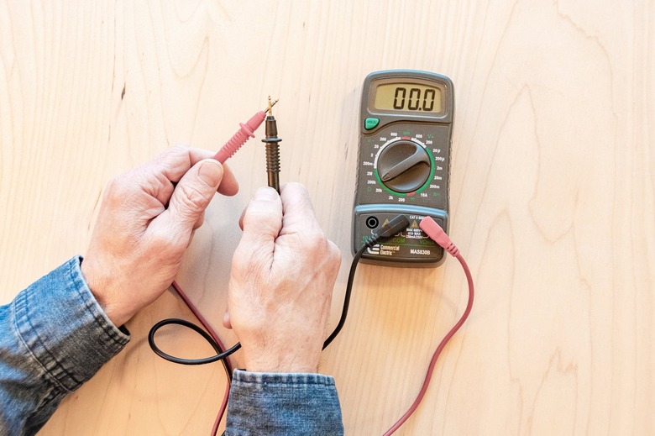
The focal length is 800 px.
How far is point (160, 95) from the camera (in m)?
0.581
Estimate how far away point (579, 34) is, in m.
0.586
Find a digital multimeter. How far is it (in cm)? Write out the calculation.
Location: (403, 164)
Edge pixels: (396, 265), (410, 71)
Span in pixels = √((410 − 396)² + (265 − 71)²) = 195 px
Actual span ≈ 13.5 cm
Depth = focal length × actual span ÷ span in pixels = 800 × 13.5 ÷ 195 = 55.4 cm
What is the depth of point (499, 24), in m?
0.585
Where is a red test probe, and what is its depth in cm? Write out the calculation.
Location: (242, 134)
Edge pixels: (217, 160), (276, 100)
Span in pixels = √((276 − 217)² + (160 − 100)²) = 84 px
Actual span ≈ 5.5 cm
Depth = focal length × actual span ÷ span in pixels = 800 × 5.5 ÷ 84 = 52.4 cm
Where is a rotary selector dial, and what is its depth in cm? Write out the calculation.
Location: (403, 165)
Edge pixels: (379, 151), (427, 178)
Span in pixels = √((427 − 379)² + (178 − 151)²) = 55 px
Actual span ≈ 3.8 cm
Depth = focal length × actual span ÷ span in pixels = 800 × 3.8 ÷ 55 = 55.3 cm
